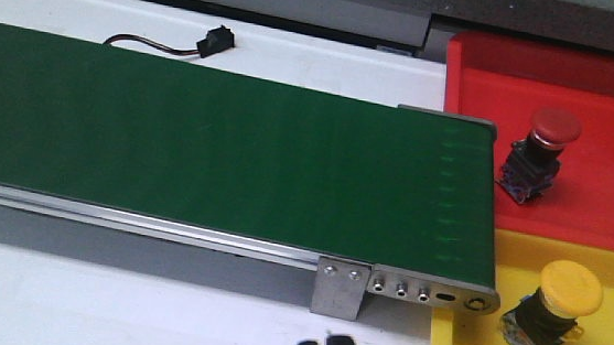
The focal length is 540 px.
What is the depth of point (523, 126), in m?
0.528
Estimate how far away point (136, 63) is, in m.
0.417
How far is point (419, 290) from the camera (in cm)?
33.7
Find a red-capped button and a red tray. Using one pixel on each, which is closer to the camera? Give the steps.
Red-capped button: at (556, 125), depth ≈ 41.4 cm
Red tray: at (612, 201), depth ≈ 47.8 cm
Depths: 41.4 < 47.8
Closer to the camera: red-capped button
